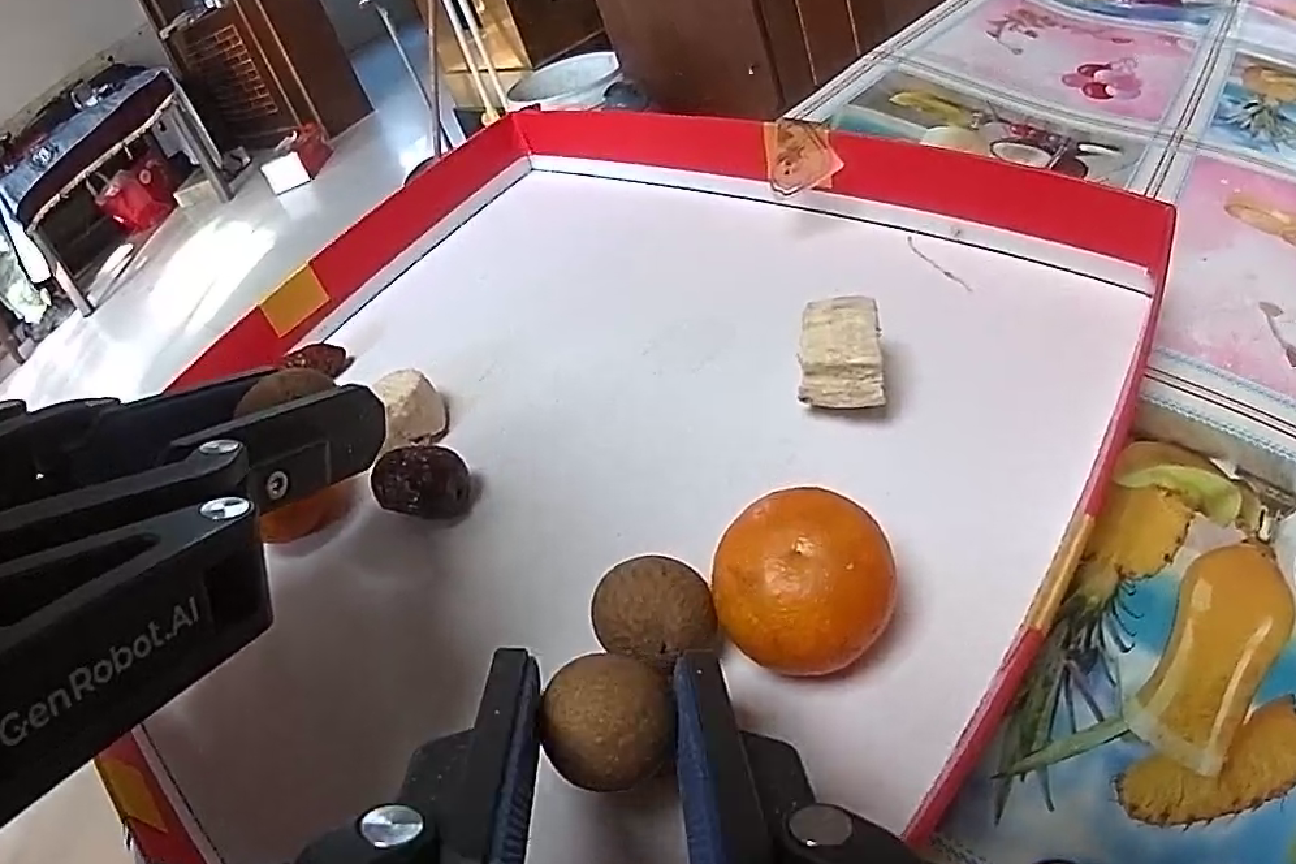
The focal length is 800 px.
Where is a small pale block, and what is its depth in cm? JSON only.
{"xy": [842, 333], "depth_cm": 16.8}
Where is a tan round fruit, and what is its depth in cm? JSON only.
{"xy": [603, 709], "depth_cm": 11.0}
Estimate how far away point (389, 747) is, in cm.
15.6
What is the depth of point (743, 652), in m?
0.136
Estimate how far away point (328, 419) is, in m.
0.151
